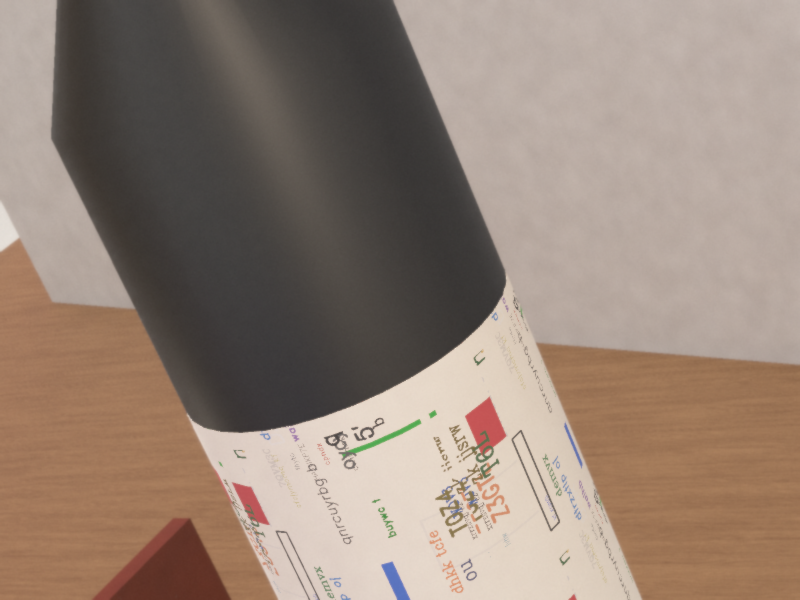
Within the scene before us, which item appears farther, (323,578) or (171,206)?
(323,578)

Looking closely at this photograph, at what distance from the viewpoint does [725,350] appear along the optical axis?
151.81 inches

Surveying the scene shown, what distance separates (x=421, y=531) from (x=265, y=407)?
4.8 centimetres

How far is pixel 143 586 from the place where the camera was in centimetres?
159.8

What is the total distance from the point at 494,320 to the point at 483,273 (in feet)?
0.038

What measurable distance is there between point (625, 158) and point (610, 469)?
0.593 m

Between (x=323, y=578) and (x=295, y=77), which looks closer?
(x=295, y=77)

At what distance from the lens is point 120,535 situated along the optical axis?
423.6 cm

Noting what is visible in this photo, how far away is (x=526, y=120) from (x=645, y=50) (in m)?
0.402

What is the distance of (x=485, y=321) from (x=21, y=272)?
5966 mm

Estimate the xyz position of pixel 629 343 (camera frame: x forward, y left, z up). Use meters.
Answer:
(4.057, -0.471, -0.089)

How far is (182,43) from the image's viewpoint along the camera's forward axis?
434 mm

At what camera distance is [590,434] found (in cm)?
380.6

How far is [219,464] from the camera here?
0.488m

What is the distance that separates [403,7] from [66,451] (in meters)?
1.490

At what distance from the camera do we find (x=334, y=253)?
447 millimetres

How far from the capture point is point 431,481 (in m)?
0.469

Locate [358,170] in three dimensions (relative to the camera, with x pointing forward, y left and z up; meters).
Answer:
(0.446, 0.009, 0.029)

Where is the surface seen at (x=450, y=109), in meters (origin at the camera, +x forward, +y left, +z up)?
(4.058, -0.104, 0.391)

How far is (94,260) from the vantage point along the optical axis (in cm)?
556.2
